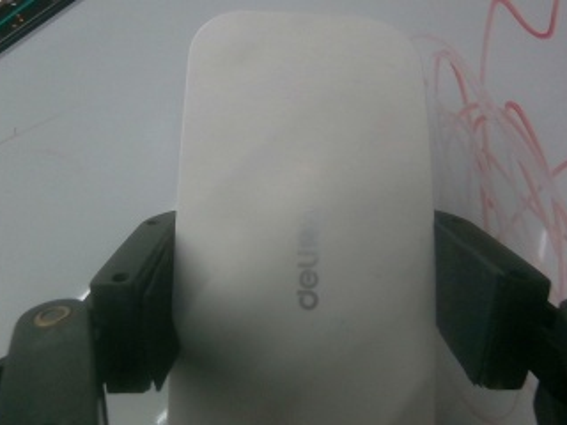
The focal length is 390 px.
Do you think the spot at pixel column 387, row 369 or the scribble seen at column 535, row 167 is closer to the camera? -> spot at pixel column 387, row 369
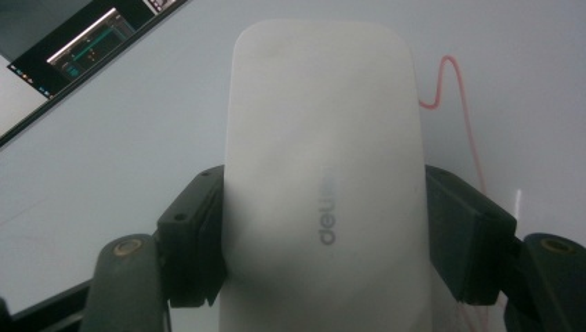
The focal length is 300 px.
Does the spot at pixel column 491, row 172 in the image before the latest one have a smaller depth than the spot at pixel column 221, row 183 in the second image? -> No.
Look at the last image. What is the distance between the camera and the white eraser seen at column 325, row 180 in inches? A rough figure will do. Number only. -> 3
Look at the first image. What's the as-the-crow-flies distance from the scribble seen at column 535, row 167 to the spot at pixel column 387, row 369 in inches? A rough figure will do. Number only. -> 3
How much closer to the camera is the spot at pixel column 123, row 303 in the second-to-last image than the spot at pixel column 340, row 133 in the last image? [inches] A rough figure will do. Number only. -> 1
